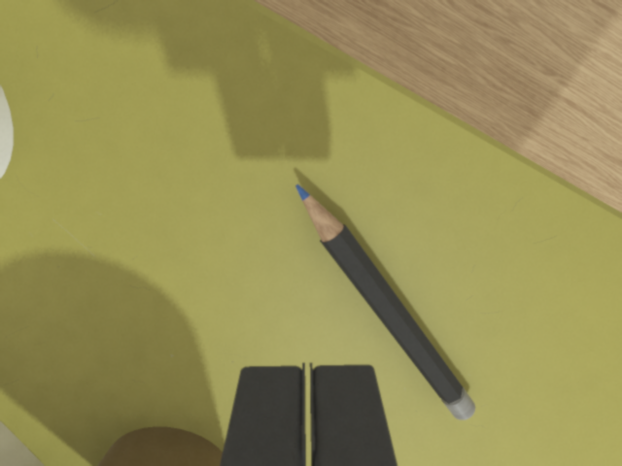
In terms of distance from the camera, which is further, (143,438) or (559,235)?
(143,438)

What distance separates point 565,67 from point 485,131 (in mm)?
203

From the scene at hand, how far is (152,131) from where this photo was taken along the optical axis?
0.120 meters

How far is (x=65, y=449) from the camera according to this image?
18.0 cm

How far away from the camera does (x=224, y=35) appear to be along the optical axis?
109 millimetres

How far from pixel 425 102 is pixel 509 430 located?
6.02 inches

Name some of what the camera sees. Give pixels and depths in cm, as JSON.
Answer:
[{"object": "pencil", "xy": [388, 307], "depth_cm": 13.4}]

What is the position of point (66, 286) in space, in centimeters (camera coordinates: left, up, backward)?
(9.4, -2.1, -14.4)

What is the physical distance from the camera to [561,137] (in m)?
0.882

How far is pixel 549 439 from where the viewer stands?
174 millimetres

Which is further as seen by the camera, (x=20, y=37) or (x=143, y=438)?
(x=143, y=438)

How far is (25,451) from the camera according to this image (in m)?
0.179

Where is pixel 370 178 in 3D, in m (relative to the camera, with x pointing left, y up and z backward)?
(-0.020, 0.018, -0.126)

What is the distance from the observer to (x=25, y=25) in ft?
0.357

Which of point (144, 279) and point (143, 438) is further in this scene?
point (143, 438)

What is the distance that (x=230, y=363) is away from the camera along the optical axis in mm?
158

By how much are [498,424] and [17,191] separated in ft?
0.708

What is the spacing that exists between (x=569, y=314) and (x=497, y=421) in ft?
0.200
